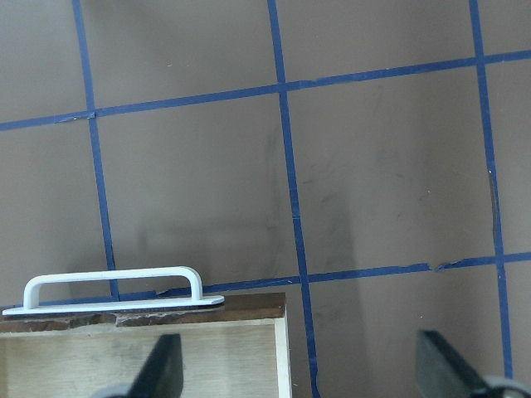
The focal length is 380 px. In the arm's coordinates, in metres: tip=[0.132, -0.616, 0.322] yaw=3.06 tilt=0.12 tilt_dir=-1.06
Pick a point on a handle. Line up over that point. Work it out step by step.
Handle: pixel (31, 289)
Spot straight below the gripper: (295, 247)
Gap right in the picture ≈ -0.243 m
Gap up in the picture ≈ -0.020 m
Picture right, in the arm's axes = (cos(yaw), sin(yaw)) = (cos(3.06), sin(3.06)) = (-0.997, 0.082)
Picture up, in the arm's axes = (-sin(yaw), cos(yaw)) = (-0.082, -0.997)
Move = gap right × picture right + gap up × picture up = -0.243 × (-0.997, 0.082) + (-0.020) × (-0.082, -0.997) = (0.244, 0.000) m
Target = tip + move = (0.132, -0.616) + (0.244, 0.000) = (0.376, -0.616) m
Distance to move = √(0.244² + 0.000²) = 0.244 m
Lined up before moving (within 0.02 m)? 0.244 ≥ 0.02, so no
